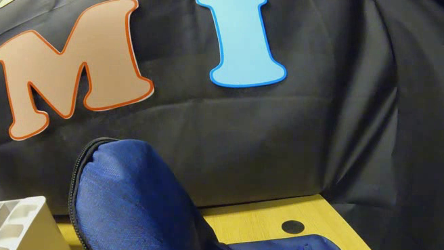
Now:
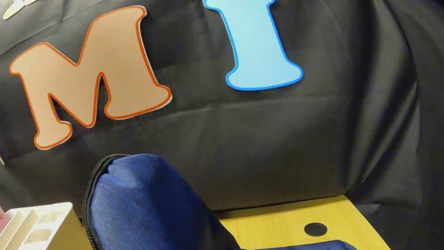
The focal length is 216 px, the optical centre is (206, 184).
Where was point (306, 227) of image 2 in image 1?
[284, 225]
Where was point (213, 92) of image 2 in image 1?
[196, 87]
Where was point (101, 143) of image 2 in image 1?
[77, 135]
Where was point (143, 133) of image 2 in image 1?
[121, 126]
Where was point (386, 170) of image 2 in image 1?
[362, 170]
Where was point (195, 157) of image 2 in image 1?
[173, 152]
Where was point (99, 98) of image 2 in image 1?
[79, 88]
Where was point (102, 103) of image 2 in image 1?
[82, 93]
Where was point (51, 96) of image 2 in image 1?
[30, 85]
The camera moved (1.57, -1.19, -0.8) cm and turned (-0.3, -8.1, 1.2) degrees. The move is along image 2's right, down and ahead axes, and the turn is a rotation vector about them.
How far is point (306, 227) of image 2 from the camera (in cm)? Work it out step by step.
In image 1: (284, 225)
Lens distortion: too large to triangulate
Depth by eye: about 46.0 cm
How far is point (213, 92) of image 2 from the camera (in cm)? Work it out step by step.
In image 1: (196, 87)
Lens distortion: too large to triangulate
Depth by eye: about 39.7 cm
